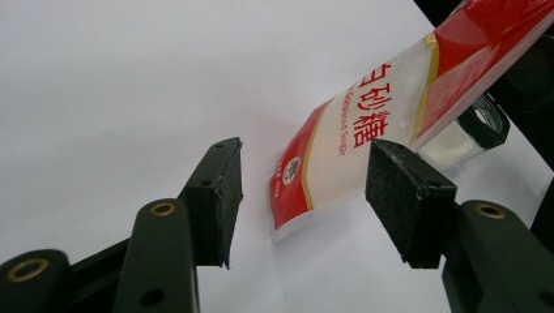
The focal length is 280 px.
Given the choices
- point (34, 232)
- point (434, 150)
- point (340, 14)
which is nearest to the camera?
point (34, 232)

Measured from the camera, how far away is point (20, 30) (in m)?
0.201

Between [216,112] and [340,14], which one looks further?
[340,14]

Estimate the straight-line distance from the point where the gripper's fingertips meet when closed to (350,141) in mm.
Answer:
65

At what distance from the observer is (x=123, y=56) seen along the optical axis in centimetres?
22.9

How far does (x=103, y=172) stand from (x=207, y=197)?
0.147 metres

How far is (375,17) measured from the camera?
473mm

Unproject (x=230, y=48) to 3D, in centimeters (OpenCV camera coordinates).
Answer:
(-4.7, -11.0, 28.8)

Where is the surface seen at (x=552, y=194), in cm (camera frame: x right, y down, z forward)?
(49.2, 6.9, 50.4)

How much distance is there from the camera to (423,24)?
546 millimetres

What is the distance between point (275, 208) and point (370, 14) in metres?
0.410

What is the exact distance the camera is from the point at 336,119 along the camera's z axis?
0.187 m

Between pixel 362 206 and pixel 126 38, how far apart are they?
0.860 feet

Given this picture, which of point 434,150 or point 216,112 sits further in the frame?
point 434,150

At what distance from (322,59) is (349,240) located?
0.222m

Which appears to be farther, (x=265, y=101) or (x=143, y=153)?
(x=265, y=101)

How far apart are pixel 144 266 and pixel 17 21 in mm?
249

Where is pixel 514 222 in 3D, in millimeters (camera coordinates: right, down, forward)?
(55, 15, 65)

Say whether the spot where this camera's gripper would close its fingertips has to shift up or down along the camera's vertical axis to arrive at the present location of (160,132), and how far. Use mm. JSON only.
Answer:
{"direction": "up", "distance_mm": 20}

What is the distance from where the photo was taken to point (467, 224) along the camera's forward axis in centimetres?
6.6

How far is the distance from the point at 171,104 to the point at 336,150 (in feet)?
0.460

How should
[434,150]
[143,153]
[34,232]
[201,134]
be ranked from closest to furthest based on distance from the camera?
[34,232] → [143,153] → [201,134] → [434,150]

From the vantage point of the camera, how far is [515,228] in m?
0.063

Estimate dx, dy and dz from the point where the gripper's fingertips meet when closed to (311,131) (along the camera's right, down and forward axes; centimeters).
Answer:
(1.5, -2.0, 9.0)

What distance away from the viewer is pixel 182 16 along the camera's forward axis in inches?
10.93

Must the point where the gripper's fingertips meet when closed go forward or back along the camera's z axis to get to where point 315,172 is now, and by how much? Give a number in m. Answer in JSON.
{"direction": "forward", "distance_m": 0.065}

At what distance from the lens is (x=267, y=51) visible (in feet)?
1.024
